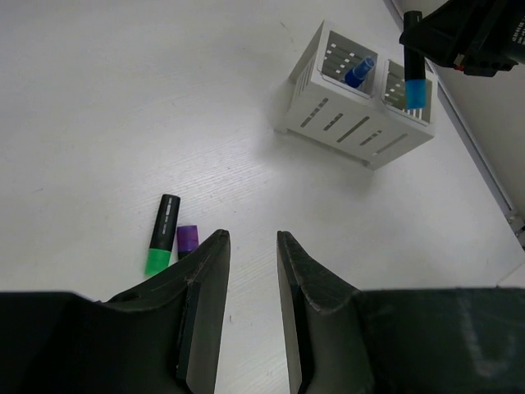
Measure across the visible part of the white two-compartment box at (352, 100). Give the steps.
Real span ≈ 23.5 cm
Endpoints: (293, 71), (430, 139)
Span in pixels = √((430 - 293)² + (139 - 71)²) = 153 px
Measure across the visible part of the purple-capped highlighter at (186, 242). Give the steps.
Real span ≈ 2.5 cm
Endpoints: (177, 243), (197, 241)
Span in pixels = √((197 - 177)² + (243 - 241)²) = 20 px
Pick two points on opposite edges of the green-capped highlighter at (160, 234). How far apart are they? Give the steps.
Real span ≈ 2.6 cm
Endpoints: (153, 233), (174, 238)
Span in pixels = √((174 - 153)² + (238 - 233)²) = 22 px
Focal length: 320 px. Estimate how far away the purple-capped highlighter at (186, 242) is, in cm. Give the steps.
Distance from the camera = focal length × real span / span in pixels = 320 × 2.5 / 20 = 40.0 cm
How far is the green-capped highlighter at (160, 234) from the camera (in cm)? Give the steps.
Distance from the camera = focal length × real span / span in pixels = 320 × 2.6 / 22 = 37.8 cm
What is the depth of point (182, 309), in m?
0.07
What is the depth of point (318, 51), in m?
0.40
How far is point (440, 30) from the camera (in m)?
0.31
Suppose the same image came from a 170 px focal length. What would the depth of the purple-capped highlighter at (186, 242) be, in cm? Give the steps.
Distance from the camera = focal length × real span / span in pixels = 170 × 2.5 / 20 = 21.2 cm
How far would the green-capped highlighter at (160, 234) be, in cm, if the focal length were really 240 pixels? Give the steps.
Distance from the camera = focal length × real span / span in pixels = 240 × 2.6 / 22 = 28.4 cm
